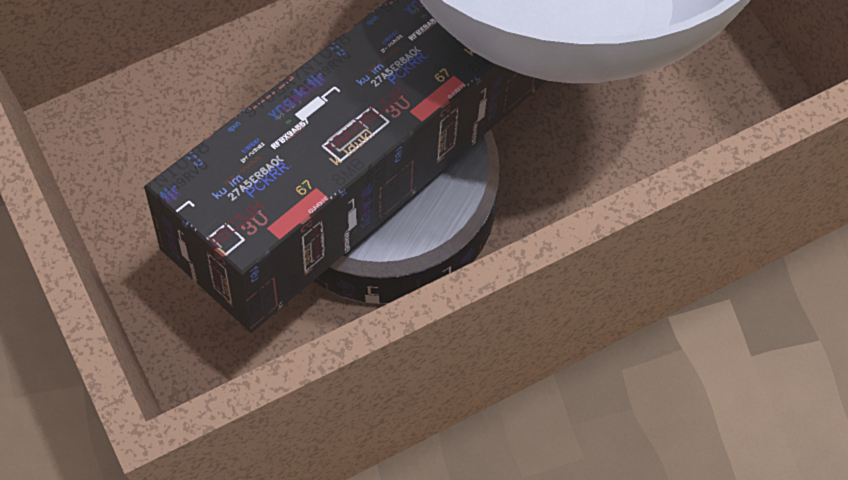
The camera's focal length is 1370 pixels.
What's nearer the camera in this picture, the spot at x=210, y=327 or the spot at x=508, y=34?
the spot at x=508, y=34
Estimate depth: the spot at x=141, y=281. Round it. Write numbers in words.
fifty-one centimetres
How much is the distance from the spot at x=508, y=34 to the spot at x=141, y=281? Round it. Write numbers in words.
nineteen centimetres
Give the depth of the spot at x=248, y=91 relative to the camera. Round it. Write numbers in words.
fifty-four centimetres
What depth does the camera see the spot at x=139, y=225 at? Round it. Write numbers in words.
fifty-two centimetres
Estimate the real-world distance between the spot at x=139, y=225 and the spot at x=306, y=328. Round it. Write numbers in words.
eight centimetres
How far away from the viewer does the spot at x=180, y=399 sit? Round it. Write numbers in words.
forty-nine centimetres
